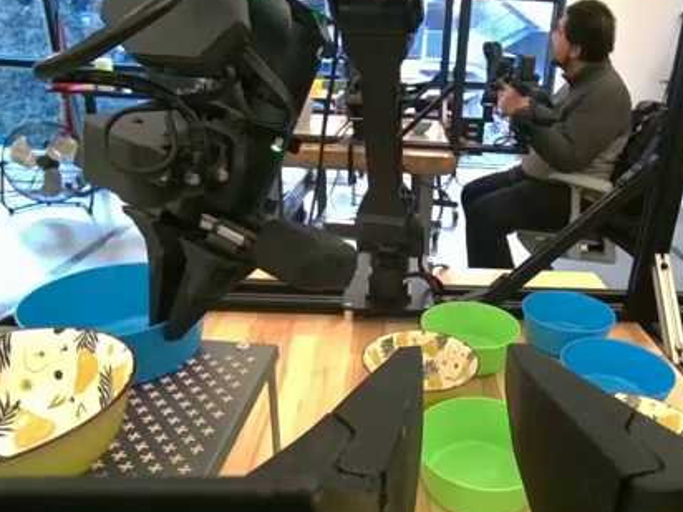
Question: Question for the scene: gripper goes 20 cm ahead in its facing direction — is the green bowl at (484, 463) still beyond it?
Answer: yes

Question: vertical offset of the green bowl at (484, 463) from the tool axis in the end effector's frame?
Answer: down: 27.4 cm

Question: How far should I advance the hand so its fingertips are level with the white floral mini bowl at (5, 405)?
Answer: 15.8 cm

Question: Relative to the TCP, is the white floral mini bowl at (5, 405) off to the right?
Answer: no

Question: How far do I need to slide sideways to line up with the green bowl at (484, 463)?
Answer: right: 4.9 cm

